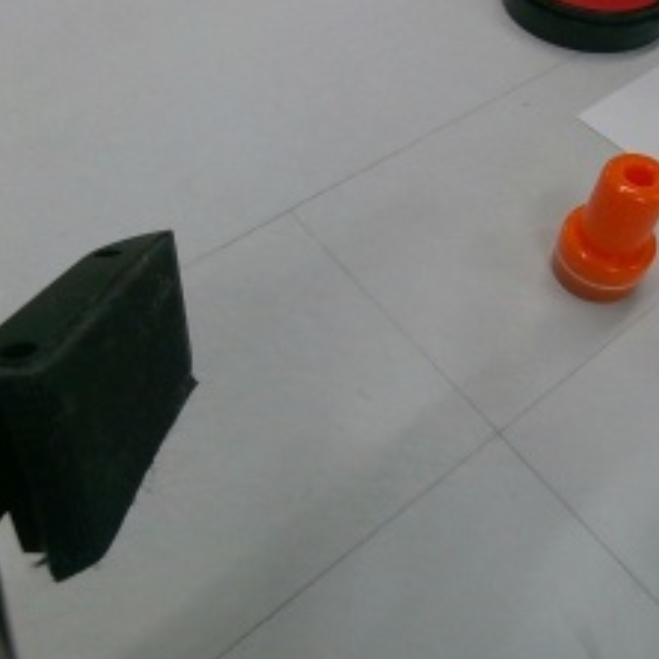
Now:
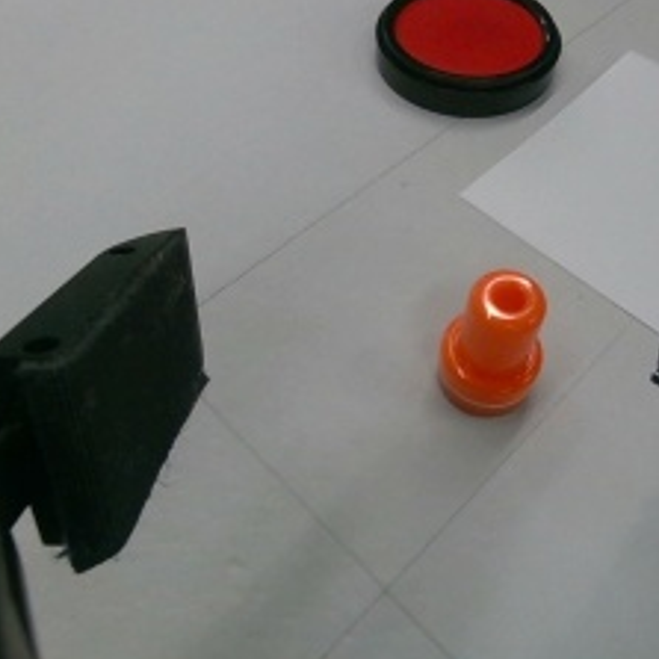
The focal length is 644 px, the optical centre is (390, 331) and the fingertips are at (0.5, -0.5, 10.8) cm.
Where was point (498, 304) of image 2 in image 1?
[629, 179]
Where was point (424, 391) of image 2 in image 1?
[538, 275]
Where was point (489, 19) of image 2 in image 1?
out of view
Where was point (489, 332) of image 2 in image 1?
[616, 208]
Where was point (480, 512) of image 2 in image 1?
[589, 380]
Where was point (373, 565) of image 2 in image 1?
[487, 411]
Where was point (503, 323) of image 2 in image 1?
[633, 197]
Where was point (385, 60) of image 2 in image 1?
out of view
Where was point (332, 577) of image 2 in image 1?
[449, 416]
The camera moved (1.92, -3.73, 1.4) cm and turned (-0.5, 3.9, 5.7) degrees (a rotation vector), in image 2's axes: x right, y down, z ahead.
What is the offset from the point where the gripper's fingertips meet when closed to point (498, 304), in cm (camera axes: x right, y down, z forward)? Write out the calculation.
Same point in image 1: (629, 179)
Lens distortion: small
With the camera's turn undone = (629, 179) rotated by (0.5, -3.9, -5.7) degrees = (565, 156)
Parallax in y = 156 - 304 = -148 px
Pixels from centre = 156 - 331 = -175 px
Depth = (focal length × move down - pixels from centre × move ahead) / parallax = (644 × (-3.73) - (-175) × 1.4) / (-148) = (-2402.12 - (-245)) / (-148) = -2157.12 / (-148) = 14.6 cm
Right of the camera = (x - centre x) × depth / focal length = (498 - 390) × 14.6 / 644 = 2.4 cm
Down from the camera = (y - centre y) × depth / focal length = (304 - 331) × 14.6 / 644 = -0.6 cm
From the fingertips = (right, down, depth) - fingertips = (2.4, -0.6, 14.6) - (0.5, -0.5, 10.8) = (1.9, -0.1, 3.8) cm
Between the fingers? no
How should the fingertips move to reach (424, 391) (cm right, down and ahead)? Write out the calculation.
Same point in image 1: (538, 275)
Lens distortion: small
With the camera's turn undone = (538, 275) rotated by (0.5, -3.9, -5.7) degrees = (486, 258)
Parallax in y = 258 - 391 = -133 px
Pixels from centre = 258 - 331 = -73 px
Depth = (focal length × move down - pixels from centre × move ahead) / parallax = (644 × (-3.73) - (-73) × 1.4) / (-133) = (-2402.12 - (-102.2)) / (-133) = -2299.92 / (-133) = 17.3 cm
Right of the camera = (x - centre x) × depth / focal length = (424 - 390) × 17.3 / 644 = 0.9 cm
Down from the camera = (y - centre y) × depth / focal length = (391 - 331) × 17.3 / 644 = 1.6 cm
From the fingertips = (right, down, depth) - fingertips = (0.9, 1.6, 17.3) - (0.5, -0.5, 10.8) = (0.4, 2.1, 6.5) cm
Between the fingers? no
